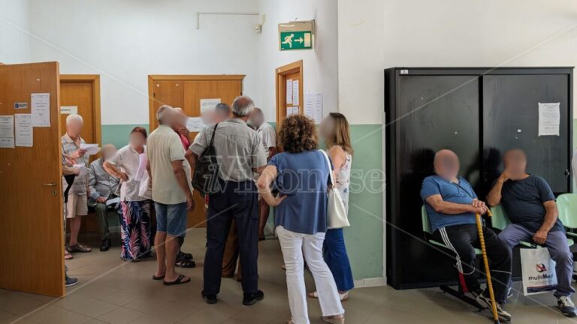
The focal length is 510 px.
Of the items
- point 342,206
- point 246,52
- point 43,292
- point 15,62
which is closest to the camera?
point 342,206

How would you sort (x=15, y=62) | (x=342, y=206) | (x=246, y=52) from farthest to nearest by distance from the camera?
1. (x=246, y=52)
2. (x=15, y=62)
3. (x=342, y=206)

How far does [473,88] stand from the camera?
14.0 ft

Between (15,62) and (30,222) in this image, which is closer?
(30,222)

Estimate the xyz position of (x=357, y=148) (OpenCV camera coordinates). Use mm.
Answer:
(572, -108, 4211)

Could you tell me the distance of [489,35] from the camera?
4.47 meters

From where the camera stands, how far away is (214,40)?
22.5ft

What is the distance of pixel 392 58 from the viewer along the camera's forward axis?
14.1ft

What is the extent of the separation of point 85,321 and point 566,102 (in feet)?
13.8

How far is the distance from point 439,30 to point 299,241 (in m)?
2.32

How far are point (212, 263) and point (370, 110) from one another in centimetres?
177

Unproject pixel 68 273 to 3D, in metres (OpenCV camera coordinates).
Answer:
(-2.06, 1.05, 4.80)

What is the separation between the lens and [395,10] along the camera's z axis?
14.0 feet

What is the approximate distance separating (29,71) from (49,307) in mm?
1881

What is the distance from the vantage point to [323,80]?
4.55m

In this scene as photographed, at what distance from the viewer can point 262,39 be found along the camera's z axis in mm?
6766

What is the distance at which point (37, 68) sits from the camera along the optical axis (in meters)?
4.11

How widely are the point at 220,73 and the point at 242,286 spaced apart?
361 centimetres

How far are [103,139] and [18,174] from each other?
7.87 ft

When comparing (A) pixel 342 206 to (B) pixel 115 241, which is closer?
(A) pixel 342 206

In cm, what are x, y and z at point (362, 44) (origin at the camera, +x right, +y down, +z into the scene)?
(61, -96, 419)

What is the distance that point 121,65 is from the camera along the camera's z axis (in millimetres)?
6625
